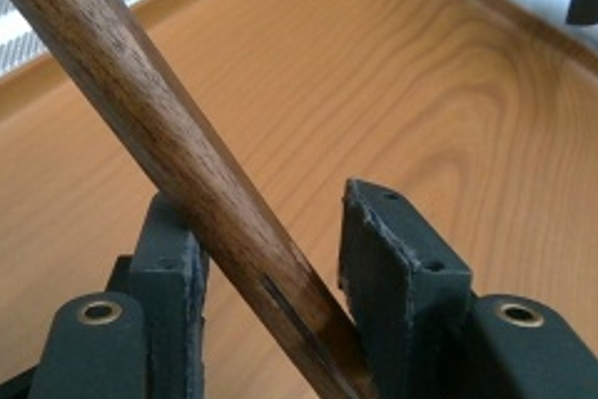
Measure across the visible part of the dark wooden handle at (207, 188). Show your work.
True span: about 1.2 cm
Endpoints: (179, 210), (238, 165)
Span in pixels = sqrt((238 - 179)^2 + (210 - 165)^2) = 74 px
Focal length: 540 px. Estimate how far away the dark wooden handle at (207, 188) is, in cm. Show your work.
Distance = focal length * true span / span in pixels = 540 * 1.2 / 74 = 8.8 cm
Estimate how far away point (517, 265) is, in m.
0.210
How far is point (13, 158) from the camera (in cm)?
16.7
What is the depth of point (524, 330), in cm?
6.6
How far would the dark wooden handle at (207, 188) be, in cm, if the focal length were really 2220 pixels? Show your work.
Distance = focal length * true span / span in pixels = 2220 * 1.2 / 74 = 36.0 cm
